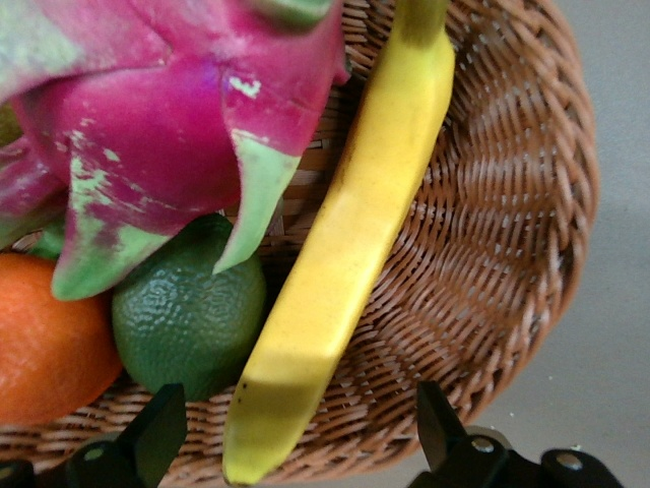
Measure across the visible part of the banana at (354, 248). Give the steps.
Physical size ≈ 3.3 cm
Endpoints: (310, 230), (385, 261)
Apparent size = √((385 − 310)² + (261 − 230)²) = 81 px
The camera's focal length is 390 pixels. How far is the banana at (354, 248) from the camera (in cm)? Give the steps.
Distance from the camera = focal length × physical size / apparent size = 390 × 3.3 / 81 = 15.9 cm
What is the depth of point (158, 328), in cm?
14.4
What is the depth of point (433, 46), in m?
0.130
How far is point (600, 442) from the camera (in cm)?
23.7
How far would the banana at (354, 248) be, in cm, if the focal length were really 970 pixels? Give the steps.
Distance from the camera = focal length × physical size / apparent size = 970 × 3.3 / 81 = 39.5 cm
